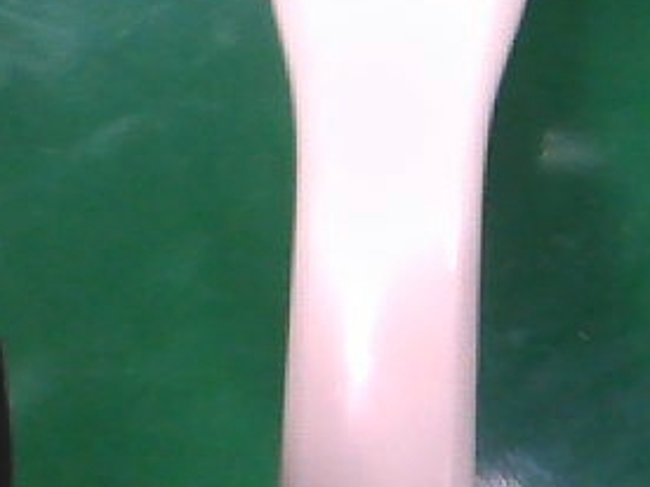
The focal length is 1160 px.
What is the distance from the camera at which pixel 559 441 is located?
0.223 m

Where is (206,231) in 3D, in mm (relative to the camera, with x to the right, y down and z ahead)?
(-21, -2, 213)

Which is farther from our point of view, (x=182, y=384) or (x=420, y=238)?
(x=182, y=384)

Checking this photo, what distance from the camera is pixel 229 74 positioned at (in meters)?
0.203

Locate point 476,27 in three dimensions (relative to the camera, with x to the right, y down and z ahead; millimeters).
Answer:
(19, -26, 139)

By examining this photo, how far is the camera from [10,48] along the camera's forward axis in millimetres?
204

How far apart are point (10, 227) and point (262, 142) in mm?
49

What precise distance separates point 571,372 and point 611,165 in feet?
0.132

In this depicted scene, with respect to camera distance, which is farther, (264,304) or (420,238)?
(264,304)

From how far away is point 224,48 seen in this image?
0.201m

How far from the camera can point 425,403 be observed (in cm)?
14.2

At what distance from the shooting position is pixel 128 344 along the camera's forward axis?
0.222 meters

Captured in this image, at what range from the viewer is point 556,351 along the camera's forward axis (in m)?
0.217

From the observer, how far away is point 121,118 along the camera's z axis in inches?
8.16

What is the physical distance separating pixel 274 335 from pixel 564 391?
0.054 m

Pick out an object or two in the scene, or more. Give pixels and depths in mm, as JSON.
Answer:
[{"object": "handle", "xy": [382, 179], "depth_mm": 140}]

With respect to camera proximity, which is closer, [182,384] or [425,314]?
[425,314]

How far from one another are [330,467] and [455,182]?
3.7 centimetres
